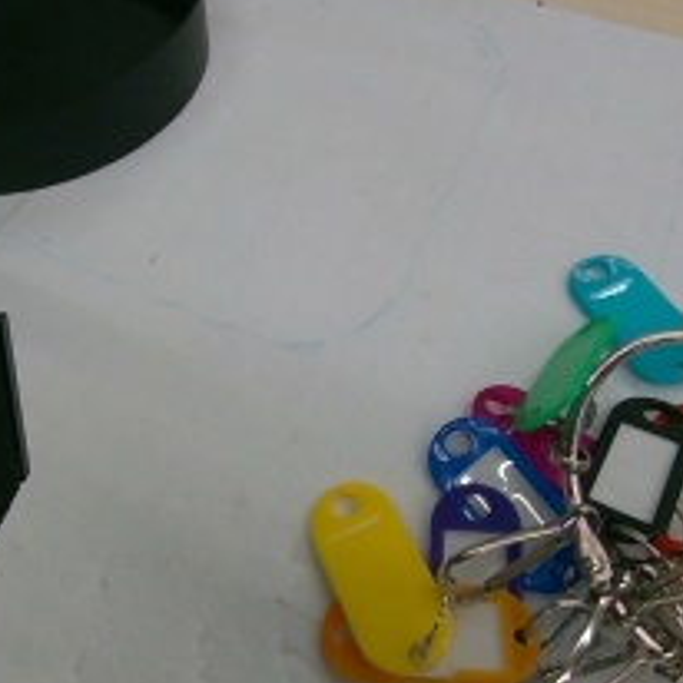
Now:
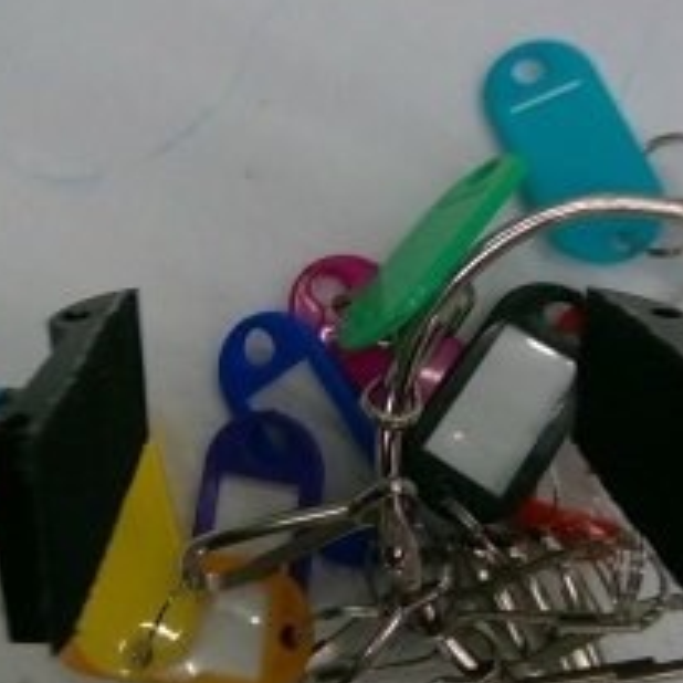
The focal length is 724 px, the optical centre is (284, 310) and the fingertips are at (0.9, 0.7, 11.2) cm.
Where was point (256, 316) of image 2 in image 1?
[452, 422]
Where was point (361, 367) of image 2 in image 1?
[537, 443]
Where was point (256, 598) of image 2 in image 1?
[490, 612]
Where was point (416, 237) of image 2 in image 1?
[550, 368]
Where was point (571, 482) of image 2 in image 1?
out of view
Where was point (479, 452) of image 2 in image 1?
[627, 498]
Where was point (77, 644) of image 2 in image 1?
[367, 659]
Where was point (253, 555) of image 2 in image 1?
[485, 577]
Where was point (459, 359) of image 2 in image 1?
[596, 444]
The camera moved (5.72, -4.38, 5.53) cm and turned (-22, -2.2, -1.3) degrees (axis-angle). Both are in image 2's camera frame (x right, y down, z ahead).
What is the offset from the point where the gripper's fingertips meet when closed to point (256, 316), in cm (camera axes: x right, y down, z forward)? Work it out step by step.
Same point in image 1: (452, 422)
Lens distortion: small
With the camera's turn undone = (452, 422) rotated by (22, 2.2, 1.3) degrees = (485, 144)
Shift in x = 485 - 256 = 229 px
Pixels from centre = 485 - 284 = 201 px
Depth = (focal length × move right - pixels from centre × move ahead) / shift = (724 × 5.72 - 201 × 5.53) / 229 = (4141.28 - 1111.53) / 229 = 3029.75 / 229 = 13.2 cm
Right of the camera = (x - centre x) × depth / focal length = (256 - 284) × 13.2 / 724 = -0.5 cm
Down from the camera = (y - centre y) × depth / focal length = (316 - 310) × 13.2 / 724 = 0.1 cm
From the fingertips = (right, down, depth) - fingertips = (-0.5, 0.1, 13.2) - (0.9, 0.7, 11.2) = (-1.4, -0.6, 2.0) cm
Between the fingers? no
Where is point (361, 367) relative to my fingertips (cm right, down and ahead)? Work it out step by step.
Same point in image 1: (537, 443)
Lens distortion: small
With the camera's turn undone = (537, 443) rotated by (22, 2.2, 1.3) degrees = (570, 168)
Shift in x = 570 - 361 = 209 px
Pixels from centre = 570 - 284 = 286 px
Depth = (focal length × move right - pixels from centre × move ahead) / shift = (724 × 5.72 - 286 × 5.53) / 209 = (4141.28 - 1581.58) / 209 = 2559.7 / 209 = 12.2 cm
Right of the camera = (x - centre x) × depth / focal length = (361 - 284) × 12.2 / 724 = 1.3 cm
Down from the camera = (y - centre y) × depth / focal length = (367 - 310) × 12.2 / 724 = 1.0 cm
From the fingertips = (right, down, depth) - fingertips = (1.3, 1.0, 12.2) - (0.9, 0.7, 11.2) = (0.4, 0.3, 1.0) cm
Between the fingers? maybe
